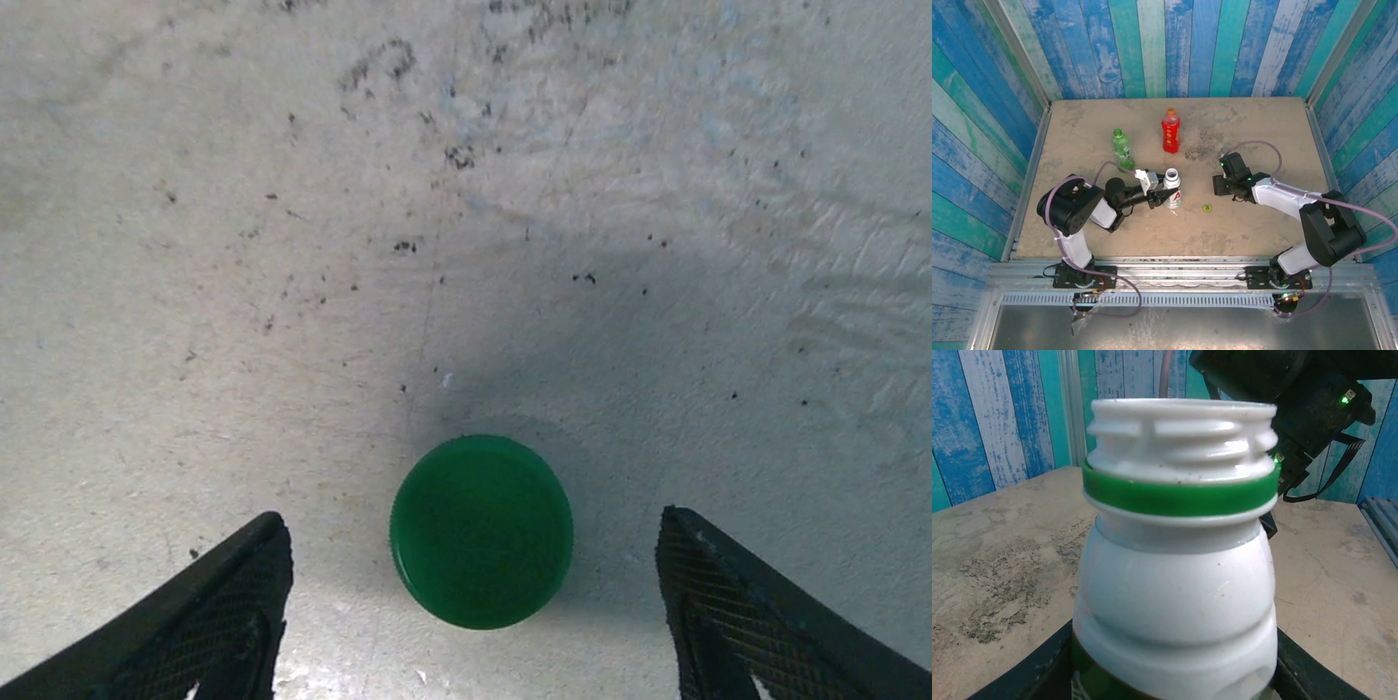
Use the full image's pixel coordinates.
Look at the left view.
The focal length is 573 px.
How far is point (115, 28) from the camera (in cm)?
15.0
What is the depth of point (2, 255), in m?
0.145
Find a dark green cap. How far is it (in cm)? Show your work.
Pixel: (480, 532)
Endpoints: (438, 445), (524, 619)
Size in the image = √((524 - 438)² + (619 - 445)²) = 194 px
Physical size ≈ 3.9 cm
Distance from the camera = focal length × physical size / size in the image = 573 × 3.9 / 194 = 11.5 cm
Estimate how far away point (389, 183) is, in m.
0.141
